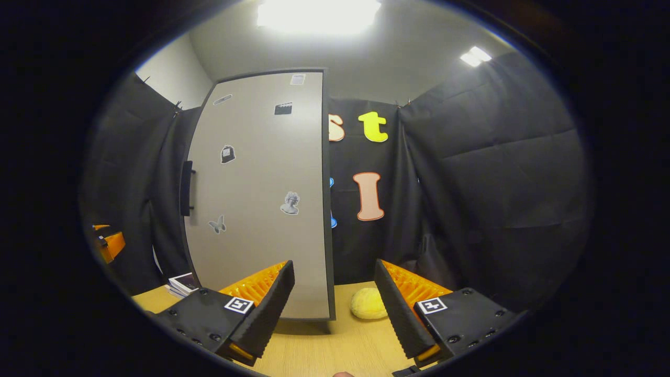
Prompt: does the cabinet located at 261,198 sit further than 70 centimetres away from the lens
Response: nope

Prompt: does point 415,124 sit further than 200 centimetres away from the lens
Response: nope

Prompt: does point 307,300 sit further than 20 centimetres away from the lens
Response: yep

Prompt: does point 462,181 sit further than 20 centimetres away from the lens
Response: yep

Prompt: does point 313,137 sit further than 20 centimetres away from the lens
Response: yep

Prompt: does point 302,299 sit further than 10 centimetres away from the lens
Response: yep

